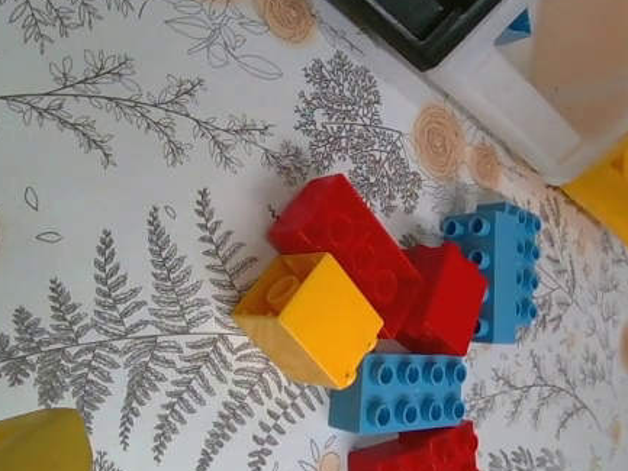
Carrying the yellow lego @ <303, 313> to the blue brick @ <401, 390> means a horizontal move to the right in the frame.
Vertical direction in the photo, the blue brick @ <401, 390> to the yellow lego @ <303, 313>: up.
